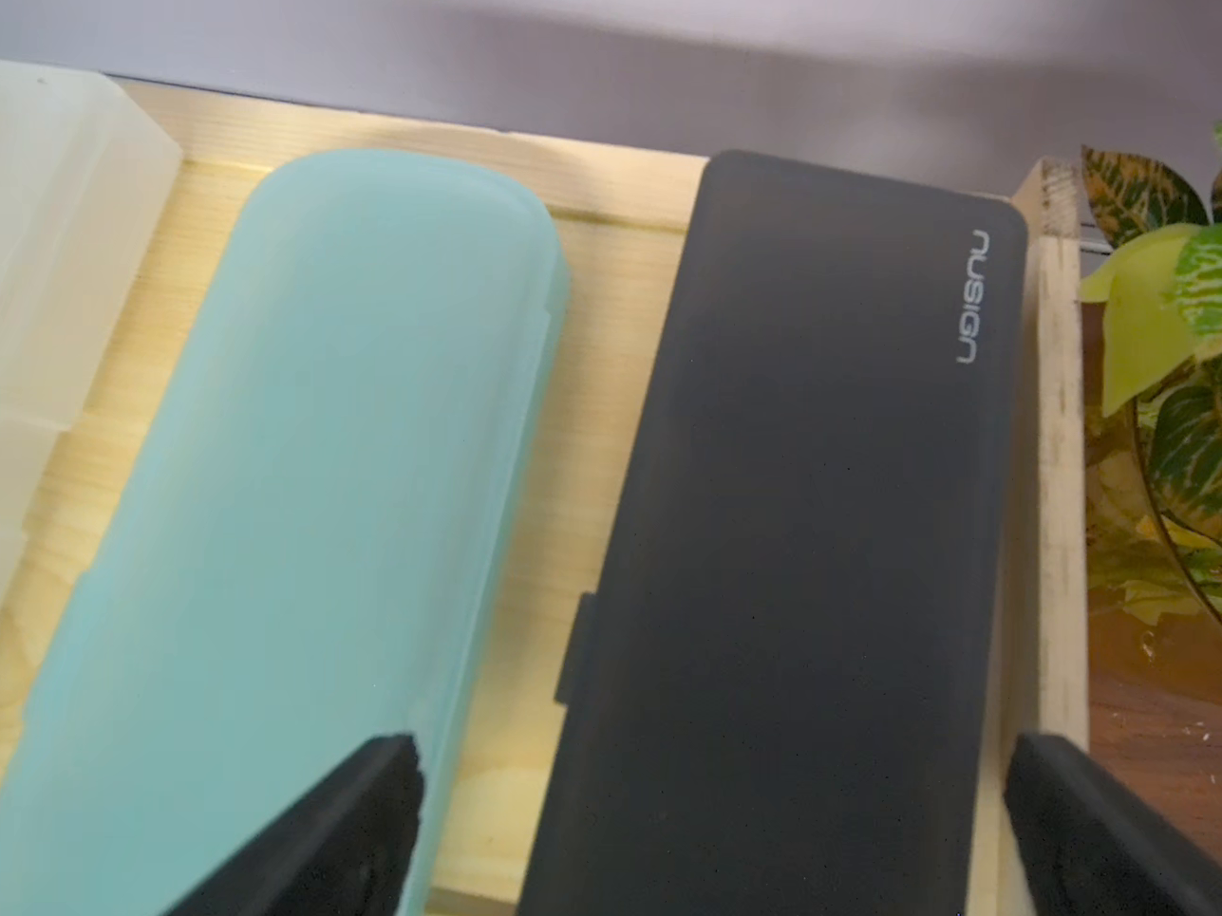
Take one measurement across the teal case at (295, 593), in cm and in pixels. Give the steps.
Physical span ≈ 8.3 cm
Edge pixels: (101, 548), (484, 638)
Span in the image = √((484 − 101)² + (638 − 548)²) = 393 px
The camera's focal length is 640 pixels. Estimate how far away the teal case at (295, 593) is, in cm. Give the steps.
Distance from the camera = focal length × physical span / span in the image = 640 × 8.3 / 393 = 13.5 cm
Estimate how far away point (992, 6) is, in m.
0.277
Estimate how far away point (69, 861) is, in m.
0.115
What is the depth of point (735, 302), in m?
0.142
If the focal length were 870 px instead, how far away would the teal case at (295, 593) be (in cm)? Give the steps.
Distance from the camera = focal length × physical span / span in the image = 870 × 8.3 / 393 = 18.4 cm
